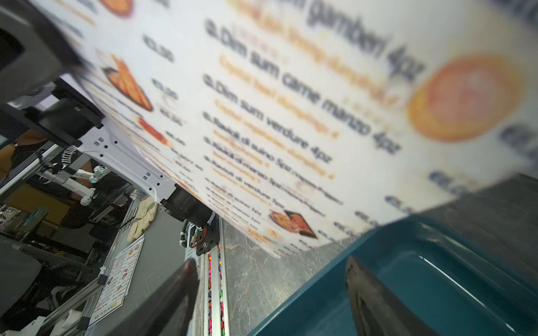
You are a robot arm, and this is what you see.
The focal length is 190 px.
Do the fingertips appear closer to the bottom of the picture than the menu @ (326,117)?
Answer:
yes
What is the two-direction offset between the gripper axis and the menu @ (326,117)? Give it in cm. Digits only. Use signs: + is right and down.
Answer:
[+1.5, -7.5]
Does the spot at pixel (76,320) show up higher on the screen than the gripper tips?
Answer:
no
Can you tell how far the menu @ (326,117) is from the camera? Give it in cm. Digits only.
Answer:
5.1
